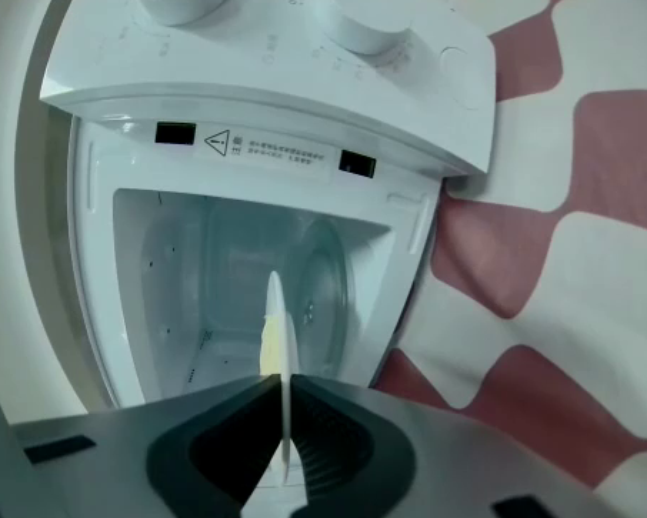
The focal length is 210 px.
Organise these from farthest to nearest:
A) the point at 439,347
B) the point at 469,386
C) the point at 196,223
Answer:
the point at 196,223 > the point at 439,347 > the point at 469,386

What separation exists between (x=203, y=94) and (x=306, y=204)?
7.5 cm

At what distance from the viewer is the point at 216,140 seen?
0.318ft

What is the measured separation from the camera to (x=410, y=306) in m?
0.185

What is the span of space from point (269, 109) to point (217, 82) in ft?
0.083

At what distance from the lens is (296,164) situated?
0.113 metres

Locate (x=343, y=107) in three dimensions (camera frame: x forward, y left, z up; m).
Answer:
(0.080, -0.010, 0.062)

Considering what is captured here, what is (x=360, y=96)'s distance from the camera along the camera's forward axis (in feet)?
0.263

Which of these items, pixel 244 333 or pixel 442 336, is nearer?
pixel 442 336

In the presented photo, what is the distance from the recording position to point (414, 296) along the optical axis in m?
0.183

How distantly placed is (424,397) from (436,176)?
16.2 cm

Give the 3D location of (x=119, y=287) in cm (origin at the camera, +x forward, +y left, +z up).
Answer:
(10.0, 12.9, -1.7)

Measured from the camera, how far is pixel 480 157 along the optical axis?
0.106 metres

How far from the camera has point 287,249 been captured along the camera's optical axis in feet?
1.283

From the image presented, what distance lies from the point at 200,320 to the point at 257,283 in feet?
0.437

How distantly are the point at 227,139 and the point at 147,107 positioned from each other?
4.4 centimetres

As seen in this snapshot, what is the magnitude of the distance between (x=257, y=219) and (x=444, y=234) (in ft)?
0.953

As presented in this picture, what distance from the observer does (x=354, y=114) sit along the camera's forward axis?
3.33 inches

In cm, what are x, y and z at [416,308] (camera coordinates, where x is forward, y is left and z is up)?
(17.8, -8.0, -4.2)

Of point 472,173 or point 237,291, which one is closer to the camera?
point 472,173

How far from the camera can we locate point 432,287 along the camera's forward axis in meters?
0.166

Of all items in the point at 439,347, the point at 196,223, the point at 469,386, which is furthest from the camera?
the point at 196,223

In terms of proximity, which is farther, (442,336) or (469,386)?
(442,336)
